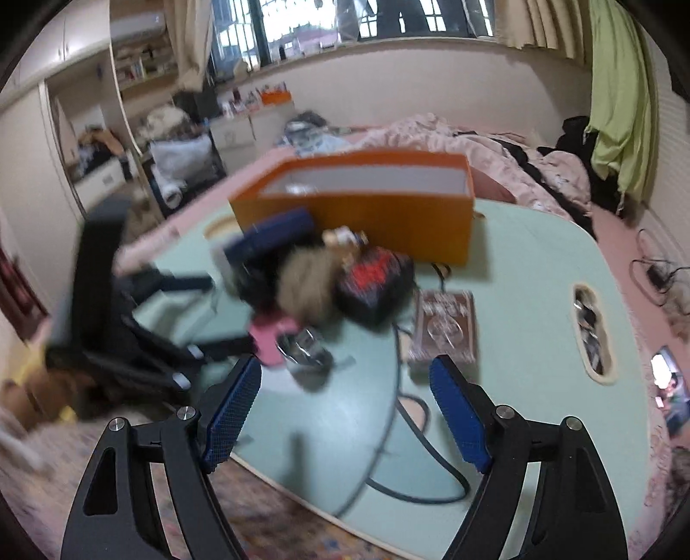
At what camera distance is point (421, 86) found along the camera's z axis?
40.37 inches

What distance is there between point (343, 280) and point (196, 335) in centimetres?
13.5

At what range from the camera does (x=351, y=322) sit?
0.188 m

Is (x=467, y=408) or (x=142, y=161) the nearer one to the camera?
(x=467, y=408)

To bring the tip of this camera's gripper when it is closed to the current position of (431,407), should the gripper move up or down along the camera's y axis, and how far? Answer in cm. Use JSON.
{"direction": "down", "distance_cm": 2.9}

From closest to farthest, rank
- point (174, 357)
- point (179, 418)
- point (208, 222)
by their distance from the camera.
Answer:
point (179, 418)
point (174, 357)
point (208, 222)

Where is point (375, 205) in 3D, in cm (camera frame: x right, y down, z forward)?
(2.5, -6.6, 20.0)

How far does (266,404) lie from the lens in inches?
5.80

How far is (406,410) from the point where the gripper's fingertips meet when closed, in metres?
0.046

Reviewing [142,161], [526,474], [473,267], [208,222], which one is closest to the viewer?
[526,474]

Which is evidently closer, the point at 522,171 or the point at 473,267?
the point at 473,267

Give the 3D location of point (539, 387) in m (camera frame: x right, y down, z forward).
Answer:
(0.120, 0.060, 0.122)

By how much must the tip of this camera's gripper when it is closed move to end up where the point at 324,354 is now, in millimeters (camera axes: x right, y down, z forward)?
(-13, 4, 33)

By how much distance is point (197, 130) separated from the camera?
142.3cm

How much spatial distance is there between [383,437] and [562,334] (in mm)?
148

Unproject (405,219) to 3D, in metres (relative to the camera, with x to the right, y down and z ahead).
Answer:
(0.048, -0.055, 0.200)

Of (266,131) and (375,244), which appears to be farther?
(266,131)

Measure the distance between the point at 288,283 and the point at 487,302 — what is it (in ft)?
0.482

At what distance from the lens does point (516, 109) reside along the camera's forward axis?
86.4 centimetres

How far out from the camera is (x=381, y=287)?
0.172 m

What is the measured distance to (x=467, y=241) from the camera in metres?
0.194

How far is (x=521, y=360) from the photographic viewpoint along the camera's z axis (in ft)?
0.456

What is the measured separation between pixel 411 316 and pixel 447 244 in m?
0.069

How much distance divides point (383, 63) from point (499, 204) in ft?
4.266

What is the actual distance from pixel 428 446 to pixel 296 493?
0.237 ft

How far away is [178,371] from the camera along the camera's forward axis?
0.420 ft

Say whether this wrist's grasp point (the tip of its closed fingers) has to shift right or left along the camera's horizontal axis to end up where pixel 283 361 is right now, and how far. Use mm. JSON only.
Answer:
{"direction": "left", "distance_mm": 41}
